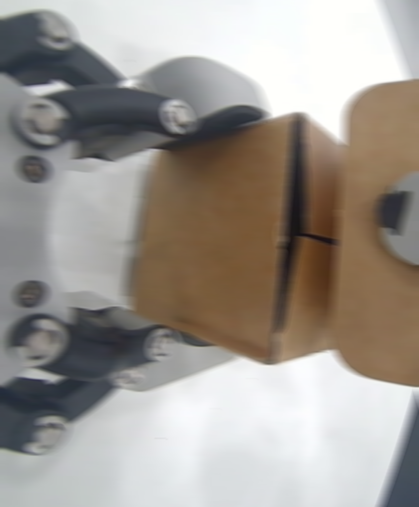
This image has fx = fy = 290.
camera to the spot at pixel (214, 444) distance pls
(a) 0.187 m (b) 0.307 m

a

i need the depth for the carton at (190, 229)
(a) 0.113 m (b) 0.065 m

a

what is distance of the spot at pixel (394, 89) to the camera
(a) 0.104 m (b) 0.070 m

b

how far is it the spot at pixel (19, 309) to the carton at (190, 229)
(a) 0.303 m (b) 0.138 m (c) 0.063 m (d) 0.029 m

c

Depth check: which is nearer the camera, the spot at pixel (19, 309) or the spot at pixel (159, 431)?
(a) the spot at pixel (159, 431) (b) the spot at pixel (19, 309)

b

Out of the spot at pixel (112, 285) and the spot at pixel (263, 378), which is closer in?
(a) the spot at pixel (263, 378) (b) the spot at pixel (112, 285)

b

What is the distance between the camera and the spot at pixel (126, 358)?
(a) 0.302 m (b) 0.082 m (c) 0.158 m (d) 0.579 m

b

